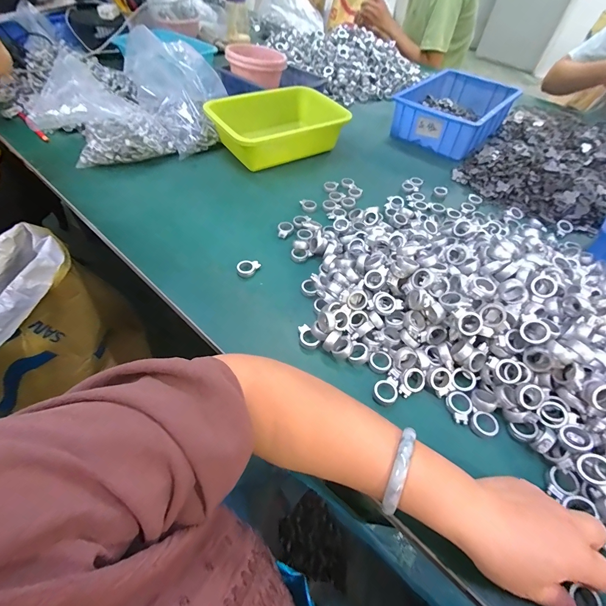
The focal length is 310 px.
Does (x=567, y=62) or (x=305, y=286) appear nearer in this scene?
(x=305, y=286)

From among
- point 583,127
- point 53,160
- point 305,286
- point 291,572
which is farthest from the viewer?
point 583,127

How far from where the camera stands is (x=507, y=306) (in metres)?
0.349

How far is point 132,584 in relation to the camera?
143mm

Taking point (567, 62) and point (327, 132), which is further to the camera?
point (567, 62)

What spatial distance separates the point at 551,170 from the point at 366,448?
25.29 inches

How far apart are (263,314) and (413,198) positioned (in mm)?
376

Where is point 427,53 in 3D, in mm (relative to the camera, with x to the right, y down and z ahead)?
(443, -888, 1121)

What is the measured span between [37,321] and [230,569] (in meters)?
0.767

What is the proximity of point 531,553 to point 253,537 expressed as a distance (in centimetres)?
20.8

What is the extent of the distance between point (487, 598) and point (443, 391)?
169mm

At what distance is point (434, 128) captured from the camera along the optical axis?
683 millimetres

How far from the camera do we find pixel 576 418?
1.021ft

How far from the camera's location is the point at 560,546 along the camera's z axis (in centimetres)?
21.7

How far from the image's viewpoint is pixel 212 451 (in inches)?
7.66

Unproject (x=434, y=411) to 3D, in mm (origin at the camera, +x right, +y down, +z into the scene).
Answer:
(142, 117, 341)

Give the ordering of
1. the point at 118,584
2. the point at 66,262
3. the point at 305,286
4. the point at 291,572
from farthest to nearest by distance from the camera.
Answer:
the point at 66,262 > the point at 305,286 > the point at 291,572 > the point at 118,584

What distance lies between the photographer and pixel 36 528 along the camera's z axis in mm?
122

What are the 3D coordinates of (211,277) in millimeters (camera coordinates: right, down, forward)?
(-131, -36, 452)

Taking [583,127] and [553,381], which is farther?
[583,127]

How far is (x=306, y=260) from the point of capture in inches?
18.69

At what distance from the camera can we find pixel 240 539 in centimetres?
25.3

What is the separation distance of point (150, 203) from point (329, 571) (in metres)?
0.938
